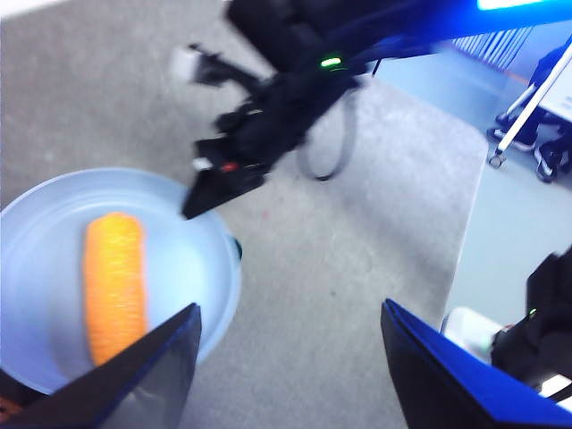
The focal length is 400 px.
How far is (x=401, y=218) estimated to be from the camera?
0.60 meters

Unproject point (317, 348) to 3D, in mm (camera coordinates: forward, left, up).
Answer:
(430, -26, -141)

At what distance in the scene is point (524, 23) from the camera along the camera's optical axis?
0.27 metres

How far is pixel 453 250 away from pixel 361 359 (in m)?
0.24

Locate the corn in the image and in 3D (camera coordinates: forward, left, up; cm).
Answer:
(114, 281), at (31.4, 13.7, -5.2)

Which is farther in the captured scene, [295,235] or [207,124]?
[207,124]

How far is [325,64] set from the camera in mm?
280

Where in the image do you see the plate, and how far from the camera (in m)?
[189, 259], 0.380 m

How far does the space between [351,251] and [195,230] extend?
0.742 feet

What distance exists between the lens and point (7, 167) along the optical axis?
0.48 metres

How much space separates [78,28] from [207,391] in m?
0.65

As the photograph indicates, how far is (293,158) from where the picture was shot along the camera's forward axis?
622 mm

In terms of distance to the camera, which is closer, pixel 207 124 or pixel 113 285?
pixel 113 285

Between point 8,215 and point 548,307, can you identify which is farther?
point 548,307

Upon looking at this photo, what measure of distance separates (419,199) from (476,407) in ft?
1.95

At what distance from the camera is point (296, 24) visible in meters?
0.27

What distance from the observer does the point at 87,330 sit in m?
0.31

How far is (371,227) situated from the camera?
57.0 cm

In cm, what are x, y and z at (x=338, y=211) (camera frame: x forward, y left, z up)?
(57.3, -6.4, 0.5)
